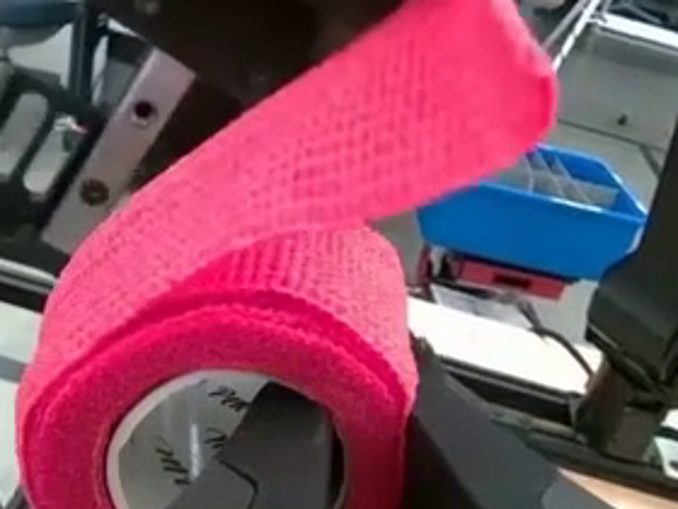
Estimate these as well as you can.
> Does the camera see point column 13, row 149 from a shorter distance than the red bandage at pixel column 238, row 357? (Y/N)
N
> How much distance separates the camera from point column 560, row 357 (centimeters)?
70.9 centimeters
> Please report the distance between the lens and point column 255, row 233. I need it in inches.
3.8 inches
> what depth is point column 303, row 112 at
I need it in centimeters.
11.1 centimeters
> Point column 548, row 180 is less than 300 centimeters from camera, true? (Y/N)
Y
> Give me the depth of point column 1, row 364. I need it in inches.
68.5 inches
